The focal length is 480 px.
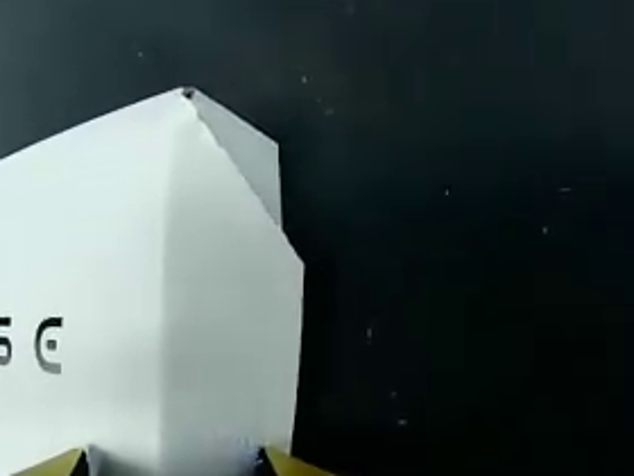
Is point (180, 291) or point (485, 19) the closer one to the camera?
point (180, 291)

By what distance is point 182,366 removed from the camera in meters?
0.093

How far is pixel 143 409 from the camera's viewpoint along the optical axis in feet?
0.298

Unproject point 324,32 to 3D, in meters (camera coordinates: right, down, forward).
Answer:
(0.006, -0.062, 0.138)

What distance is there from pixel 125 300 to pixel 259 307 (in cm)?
3.1

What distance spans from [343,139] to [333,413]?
73 millimetres

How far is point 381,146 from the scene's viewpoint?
12.6cm

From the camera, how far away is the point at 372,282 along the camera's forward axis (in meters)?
0.121

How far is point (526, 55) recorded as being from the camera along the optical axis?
113mm

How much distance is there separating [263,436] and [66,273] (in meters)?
0.064

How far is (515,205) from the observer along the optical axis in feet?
0.363

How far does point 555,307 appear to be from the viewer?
0.103 m

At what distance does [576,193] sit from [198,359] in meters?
0.097

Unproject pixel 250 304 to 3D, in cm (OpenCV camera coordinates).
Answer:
(-1.5, 1.5, 10.7)

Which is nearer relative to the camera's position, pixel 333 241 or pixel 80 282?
pixel 80 282

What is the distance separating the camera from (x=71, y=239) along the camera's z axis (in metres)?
0.108

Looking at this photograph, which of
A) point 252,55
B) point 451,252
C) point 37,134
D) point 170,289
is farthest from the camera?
point 37,134

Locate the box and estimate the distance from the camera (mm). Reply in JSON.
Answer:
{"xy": [82, 332], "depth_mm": 101}
